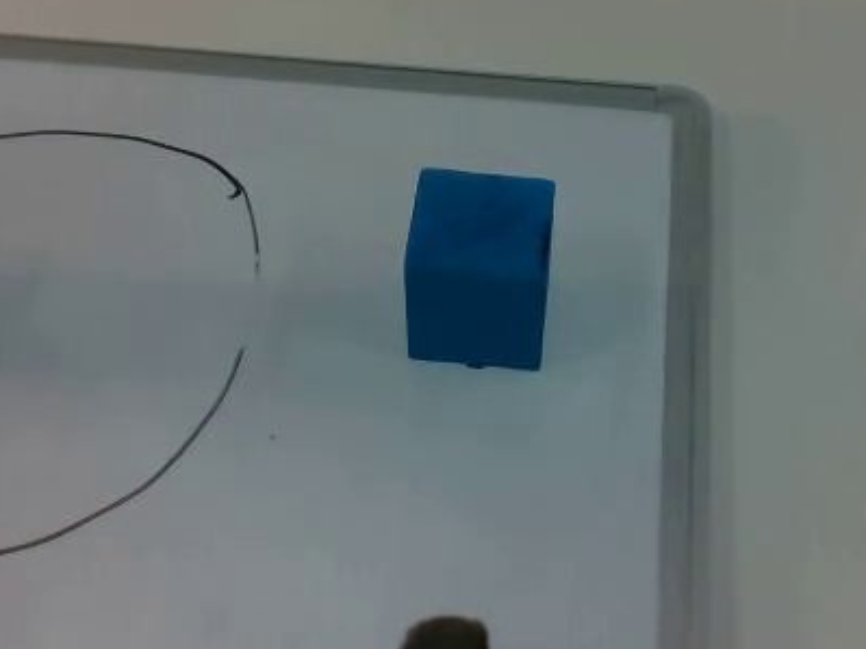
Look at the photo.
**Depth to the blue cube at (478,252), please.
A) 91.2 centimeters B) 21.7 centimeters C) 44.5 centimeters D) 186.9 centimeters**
C

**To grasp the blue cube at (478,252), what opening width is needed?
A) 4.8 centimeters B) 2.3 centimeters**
A

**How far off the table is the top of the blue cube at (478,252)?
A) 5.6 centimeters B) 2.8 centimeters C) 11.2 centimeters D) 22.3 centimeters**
A

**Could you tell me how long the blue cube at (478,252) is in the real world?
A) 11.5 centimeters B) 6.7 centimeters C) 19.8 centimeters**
B

